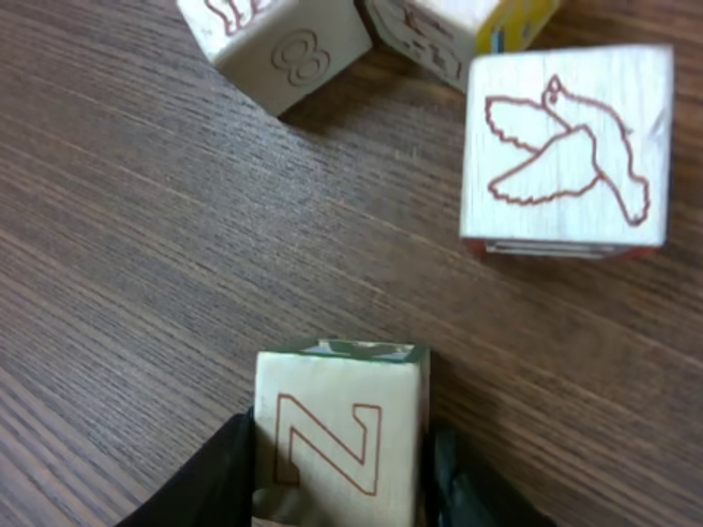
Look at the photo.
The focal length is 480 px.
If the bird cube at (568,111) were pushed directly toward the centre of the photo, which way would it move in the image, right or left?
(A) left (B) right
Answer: A
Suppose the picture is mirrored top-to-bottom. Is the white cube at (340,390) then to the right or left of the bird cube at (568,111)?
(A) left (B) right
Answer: A
